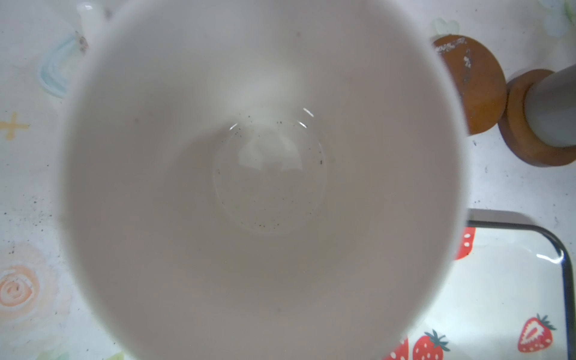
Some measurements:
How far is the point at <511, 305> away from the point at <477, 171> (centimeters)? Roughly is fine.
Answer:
13 centimeters
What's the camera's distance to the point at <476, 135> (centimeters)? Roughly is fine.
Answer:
23 centimeters
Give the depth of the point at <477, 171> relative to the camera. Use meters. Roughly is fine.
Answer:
0.23 meters
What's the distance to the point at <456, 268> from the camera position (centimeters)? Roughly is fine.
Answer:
21 centimeters
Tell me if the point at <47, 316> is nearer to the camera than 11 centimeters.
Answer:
Nope
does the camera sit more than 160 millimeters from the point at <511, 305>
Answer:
Yep
